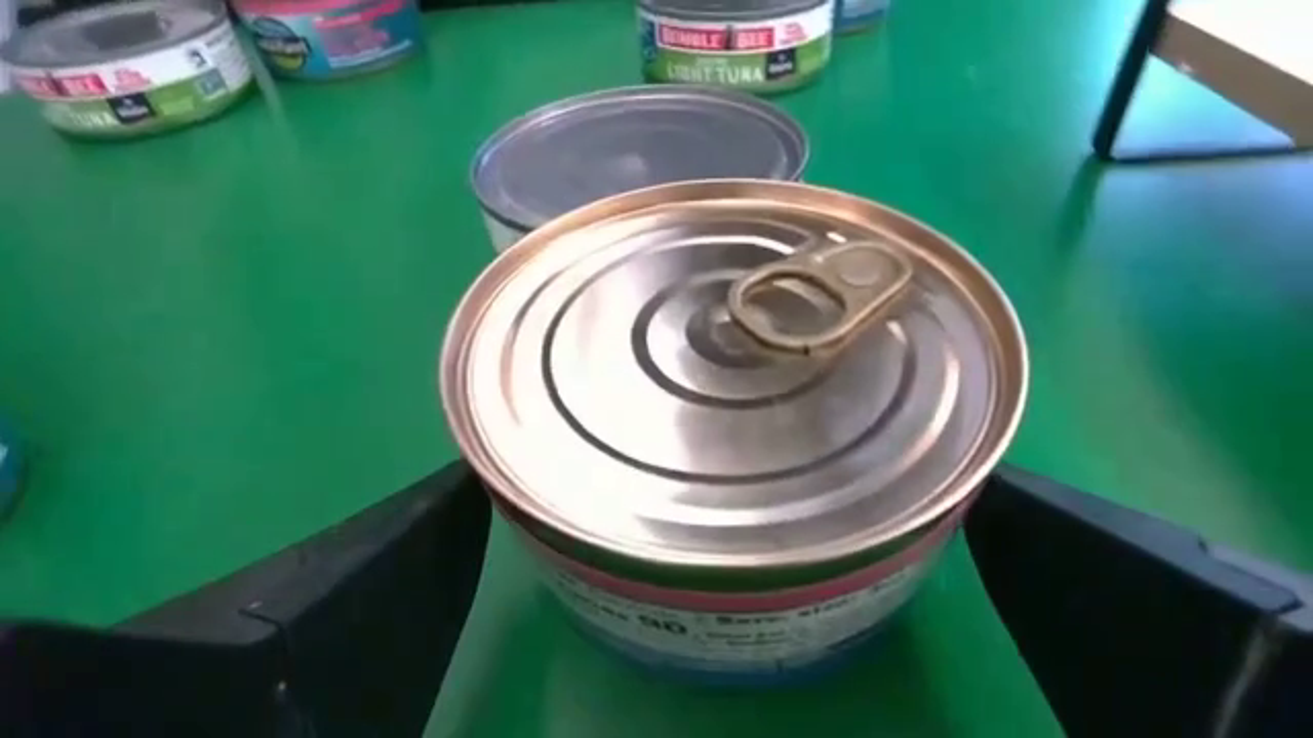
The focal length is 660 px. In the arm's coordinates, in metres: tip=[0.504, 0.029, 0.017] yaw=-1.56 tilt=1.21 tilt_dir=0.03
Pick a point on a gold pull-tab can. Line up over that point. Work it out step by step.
Gold pull-tab can: pixel (733, 390)
Spot straight below the gripper: (726, 484)
Gap right in the picture ≈ 0.001 m
Gap up in the picture ≈ -0.005 m (as if seen from straight overhead; perspective puts the point's pixel above the landing spot)
Picture right, in the arm's axes = (cos(yaw), sin(yaw)) = (cos(-1.56), sin(-1.56)) = (0.011, -1.000)
Picture up, in the arm's axes = (-sin(yaw), cos(yaw)) = (1.000, 0.011)
Move = gap right × picture right + gap up × picture up = 0.001 × (0.011, -1.000) + (-0.005) × (1.000, 0.011) = (-0.005, -0.001) m
Goal = tip + move = (0.504, 0.029) + (-0.005, -0.001) = (0.499, 0.028) m
Length of the move = √((-0.005)² + (-0.001)²) = 0.005 m
Lined up to begin with (within 0.02 m)? 0.005 < 0.02, so yes
